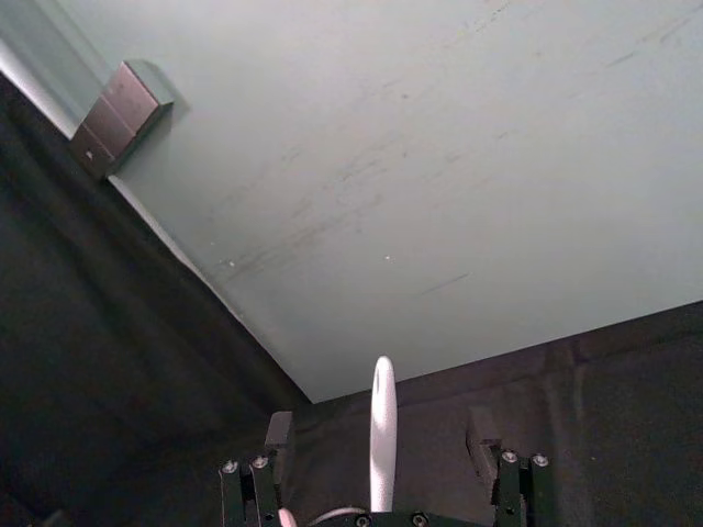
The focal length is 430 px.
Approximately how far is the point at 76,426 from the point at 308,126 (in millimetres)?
716

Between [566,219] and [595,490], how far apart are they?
1.487 ft

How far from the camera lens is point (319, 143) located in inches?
27.87

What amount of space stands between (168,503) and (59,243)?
551 millimetres

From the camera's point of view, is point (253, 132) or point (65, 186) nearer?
point (253, 132)

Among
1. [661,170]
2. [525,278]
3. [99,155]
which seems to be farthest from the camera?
[99,155]

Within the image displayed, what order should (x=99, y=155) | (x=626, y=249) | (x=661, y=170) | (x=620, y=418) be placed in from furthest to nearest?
1. (x=99, y=155)
2. (x=626, y=249)
3. (x=661, y=170)
4. (x=620, y=418)

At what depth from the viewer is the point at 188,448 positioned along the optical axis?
0.71 metres

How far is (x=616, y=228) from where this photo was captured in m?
0.62

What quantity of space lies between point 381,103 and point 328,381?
0.63m

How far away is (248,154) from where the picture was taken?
2.507ft

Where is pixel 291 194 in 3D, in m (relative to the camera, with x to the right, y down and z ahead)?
(-0.107, -0.124, 0.777)

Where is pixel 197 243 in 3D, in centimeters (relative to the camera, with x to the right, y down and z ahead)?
(-32.9, -4.5, 92.4)

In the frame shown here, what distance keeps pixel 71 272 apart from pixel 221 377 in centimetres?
37.3

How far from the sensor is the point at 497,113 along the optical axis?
0.60 m

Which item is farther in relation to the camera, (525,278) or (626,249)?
(525,278)

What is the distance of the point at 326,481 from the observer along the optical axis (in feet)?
1.43

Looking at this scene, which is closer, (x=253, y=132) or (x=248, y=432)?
(x=248, y=432)

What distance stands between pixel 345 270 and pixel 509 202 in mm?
320

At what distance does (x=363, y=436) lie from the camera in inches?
17.73

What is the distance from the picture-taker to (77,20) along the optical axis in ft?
2.41

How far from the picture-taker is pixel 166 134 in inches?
31.56

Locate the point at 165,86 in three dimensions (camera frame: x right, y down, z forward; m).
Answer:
(-0.323, -0.310, 0.747)
